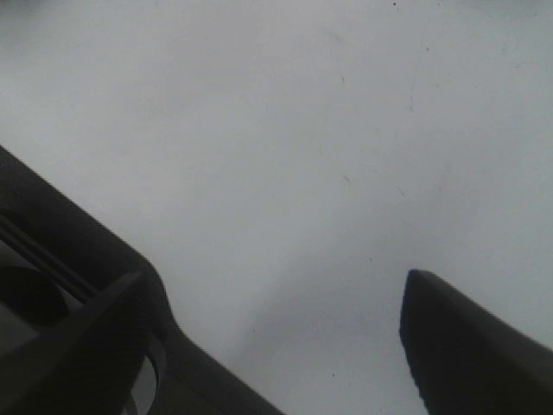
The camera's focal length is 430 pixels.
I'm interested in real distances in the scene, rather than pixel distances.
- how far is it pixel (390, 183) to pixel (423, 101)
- 75 mm
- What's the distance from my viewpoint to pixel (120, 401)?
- 98 mm
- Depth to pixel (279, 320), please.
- 310 mm
